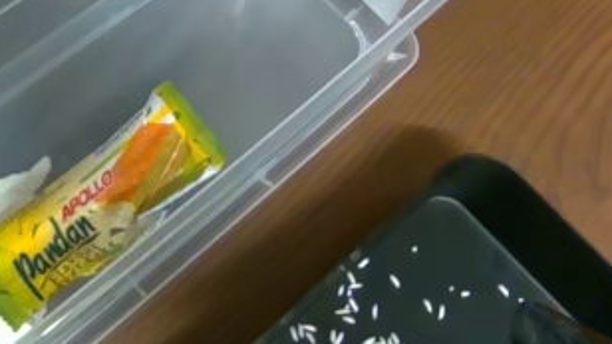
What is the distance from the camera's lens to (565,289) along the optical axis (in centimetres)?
34.4

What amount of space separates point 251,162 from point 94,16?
0.453 feet

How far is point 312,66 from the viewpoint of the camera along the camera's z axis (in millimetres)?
367

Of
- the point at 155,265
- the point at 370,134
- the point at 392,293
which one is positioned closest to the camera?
the point at 155,265

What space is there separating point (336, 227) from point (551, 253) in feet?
0.326

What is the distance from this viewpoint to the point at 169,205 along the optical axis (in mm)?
307

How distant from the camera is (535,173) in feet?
1.249

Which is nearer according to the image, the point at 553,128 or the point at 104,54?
the point at 104,54

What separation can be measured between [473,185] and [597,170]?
91 millimetres

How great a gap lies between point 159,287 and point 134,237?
0.030 metres

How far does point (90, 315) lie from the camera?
0.279m

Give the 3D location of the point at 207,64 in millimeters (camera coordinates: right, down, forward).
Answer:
(-55, -60, 353)

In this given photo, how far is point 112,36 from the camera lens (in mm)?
344

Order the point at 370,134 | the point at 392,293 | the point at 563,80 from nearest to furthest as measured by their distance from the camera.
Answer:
the point at 392,293 < the point at 370,134 < the point at 563,80

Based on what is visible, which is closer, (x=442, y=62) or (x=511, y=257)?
(x=511, y=257)

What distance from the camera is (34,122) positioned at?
0.318 m

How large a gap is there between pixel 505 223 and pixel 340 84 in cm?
12.3

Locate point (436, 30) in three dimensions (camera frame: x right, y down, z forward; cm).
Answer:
(7.4, -8.3, 39.6)

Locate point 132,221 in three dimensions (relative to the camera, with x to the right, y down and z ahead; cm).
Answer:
(-8.3, 2.4, 30.1)

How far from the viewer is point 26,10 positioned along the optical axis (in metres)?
0.277

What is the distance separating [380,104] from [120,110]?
144 millimetres

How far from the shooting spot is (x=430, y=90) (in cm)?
38.1
